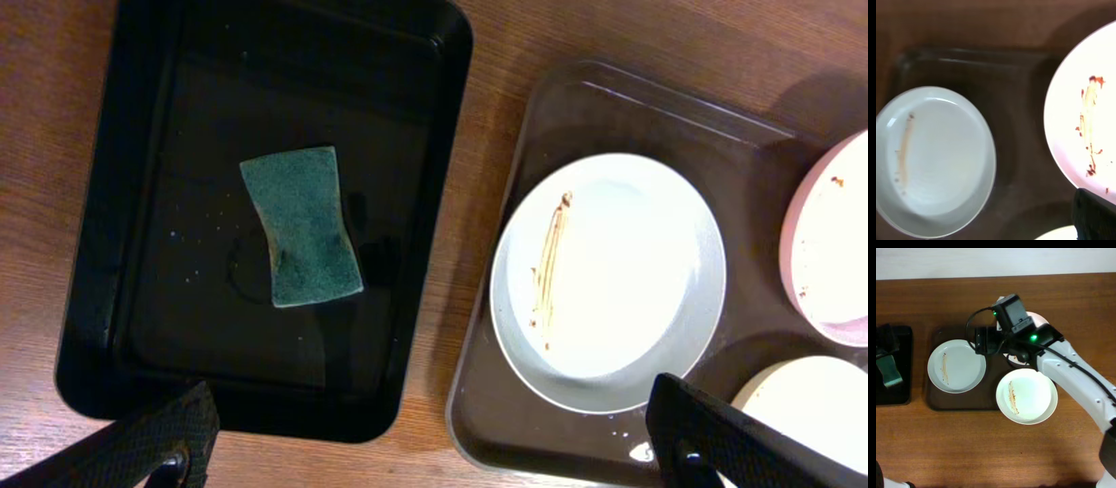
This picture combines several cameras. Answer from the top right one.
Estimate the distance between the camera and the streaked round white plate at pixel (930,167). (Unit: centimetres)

It's roughly 28.1 centimeters from the lens.

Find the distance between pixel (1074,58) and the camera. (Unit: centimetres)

The camera is 23.0 centimeters from pixel (1074,58).

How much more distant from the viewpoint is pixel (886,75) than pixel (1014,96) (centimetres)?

Estimated 5.1 centimeters.

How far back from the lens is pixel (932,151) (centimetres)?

It's roughly 28.4 centimeters from the lens.

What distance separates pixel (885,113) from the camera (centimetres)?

I'd say 28.6 centimeters.

